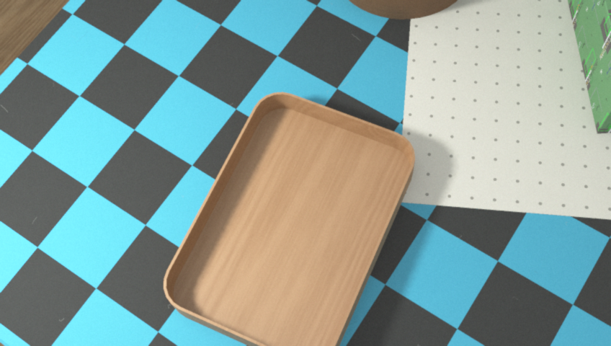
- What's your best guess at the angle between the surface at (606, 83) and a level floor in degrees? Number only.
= 90
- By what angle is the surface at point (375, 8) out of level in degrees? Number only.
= 76
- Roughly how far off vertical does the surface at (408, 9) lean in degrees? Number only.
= 13
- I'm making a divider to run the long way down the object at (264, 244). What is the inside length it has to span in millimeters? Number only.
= 164
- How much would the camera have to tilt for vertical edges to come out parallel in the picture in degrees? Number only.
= 66
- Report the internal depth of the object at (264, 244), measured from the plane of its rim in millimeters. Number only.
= 21
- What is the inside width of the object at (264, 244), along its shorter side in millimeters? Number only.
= 115
